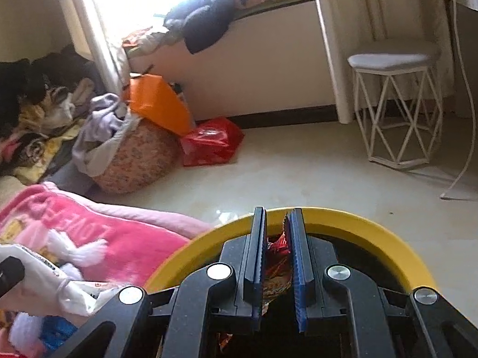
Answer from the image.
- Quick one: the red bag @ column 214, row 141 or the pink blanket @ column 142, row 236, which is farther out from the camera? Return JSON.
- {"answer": "red bag"}
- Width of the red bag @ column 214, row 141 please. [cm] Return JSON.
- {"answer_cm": 35.0}
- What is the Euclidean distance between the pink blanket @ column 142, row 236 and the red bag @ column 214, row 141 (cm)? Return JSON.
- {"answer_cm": 115.2}
